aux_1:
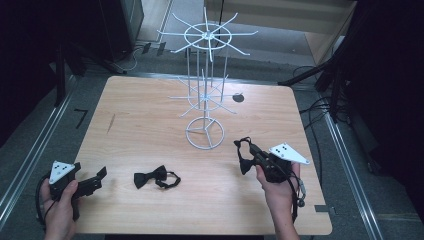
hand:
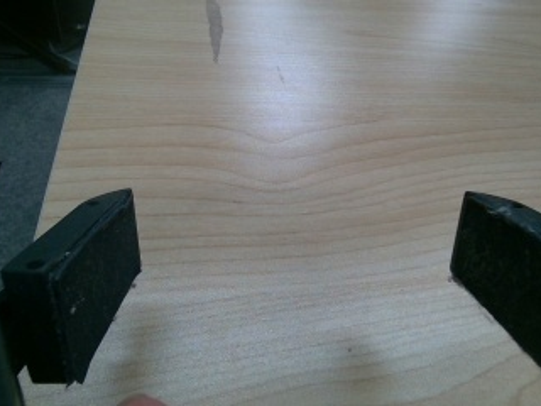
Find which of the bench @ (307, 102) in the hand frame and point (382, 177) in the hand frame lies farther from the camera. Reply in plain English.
The bench @ (307, 102) in the hand frame is more distant.
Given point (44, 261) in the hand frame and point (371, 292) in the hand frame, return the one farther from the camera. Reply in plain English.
Point (371, 292) in the hand frame, by depth.
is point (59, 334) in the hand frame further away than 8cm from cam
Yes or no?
No.
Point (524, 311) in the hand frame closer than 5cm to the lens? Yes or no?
No.
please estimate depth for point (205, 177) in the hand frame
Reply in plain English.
About 15.2cm from the camera.
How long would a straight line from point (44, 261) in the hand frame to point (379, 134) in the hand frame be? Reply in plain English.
I'd say 16.0cm.
